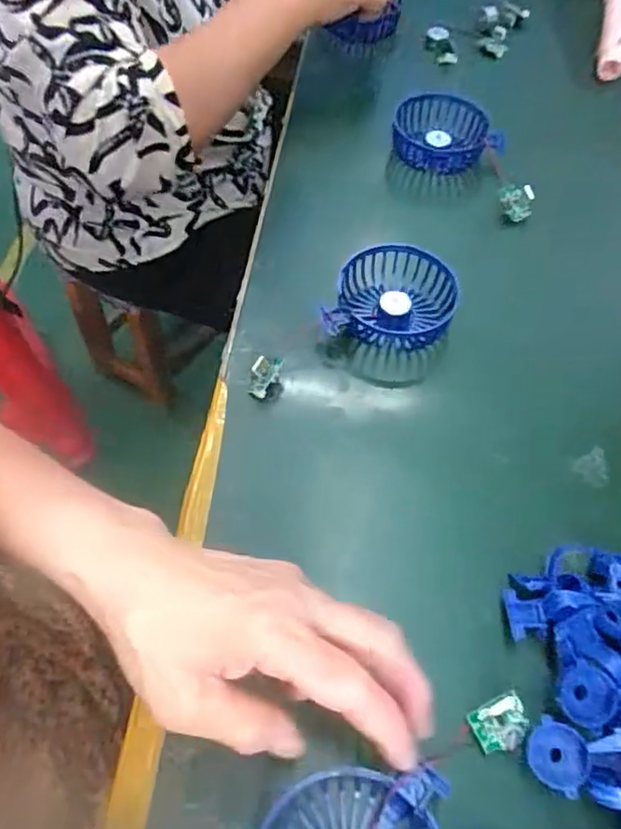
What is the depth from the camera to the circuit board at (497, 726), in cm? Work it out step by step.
Edges: (474, 739), (525, 713)
True size across the line of sight ~ 3.0 cm
Size in the image = sqrt((525 - 474)**2 + (739 - 713)**2) = 57 px
Focal length ~ 630 px
Depth = focal length * true size / size in the image = 630 * 3.0 / 57 = 33.2 cm
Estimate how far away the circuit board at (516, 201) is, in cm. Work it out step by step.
Edges: (516, 184), (516, 224)
True size across the line of sight ~ 3.5 cm
Size in the image = 224 - 184 = 40 px
Depth = focal length * true size / size in the image = 630 * 3.5 / 40 = 55.1 cm
